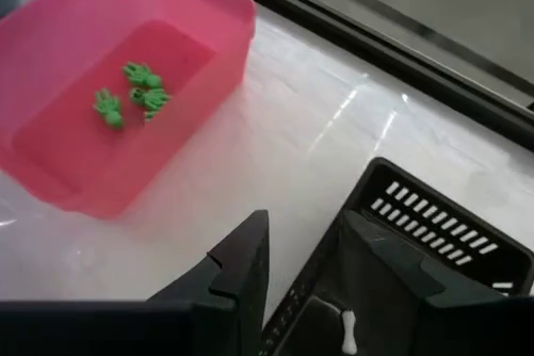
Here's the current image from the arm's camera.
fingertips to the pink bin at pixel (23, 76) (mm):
251
